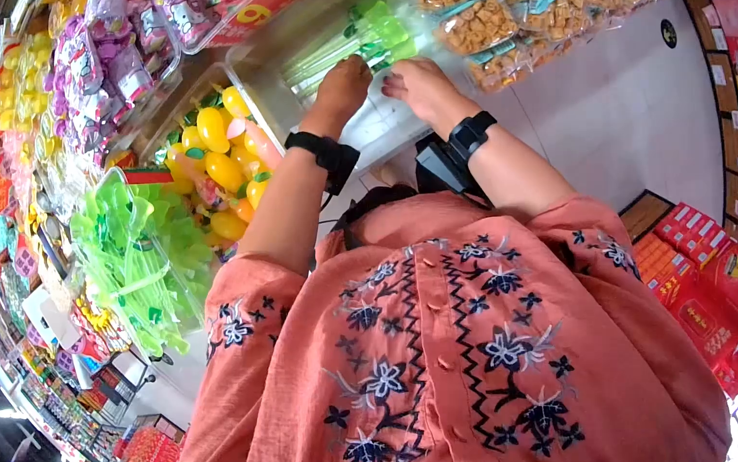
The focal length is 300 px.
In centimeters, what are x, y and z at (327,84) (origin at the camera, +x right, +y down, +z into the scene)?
(-6.0, -20.1, 37.4)

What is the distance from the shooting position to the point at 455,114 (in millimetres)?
323

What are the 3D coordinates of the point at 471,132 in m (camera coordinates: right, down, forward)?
(0.114, -0.109, 0.306)

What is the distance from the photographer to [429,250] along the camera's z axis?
0.851 feet

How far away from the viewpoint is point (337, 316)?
0.217 m

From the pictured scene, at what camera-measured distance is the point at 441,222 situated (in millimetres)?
338

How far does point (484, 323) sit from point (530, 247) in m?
0.092

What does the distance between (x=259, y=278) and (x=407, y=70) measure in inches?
11.97

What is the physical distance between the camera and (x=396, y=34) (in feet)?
1.502

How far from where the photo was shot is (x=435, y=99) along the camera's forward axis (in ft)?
1.082

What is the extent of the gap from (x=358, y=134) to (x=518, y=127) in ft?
3.250

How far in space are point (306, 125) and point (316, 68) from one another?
0.234 m

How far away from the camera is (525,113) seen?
1.138 meters

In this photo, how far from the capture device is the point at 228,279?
27.2 cm

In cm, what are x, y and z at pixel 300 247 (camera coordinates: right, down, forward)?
(-7.3, 1.8, 31.6)

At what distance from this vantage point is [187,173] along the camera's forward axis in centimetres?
46.6
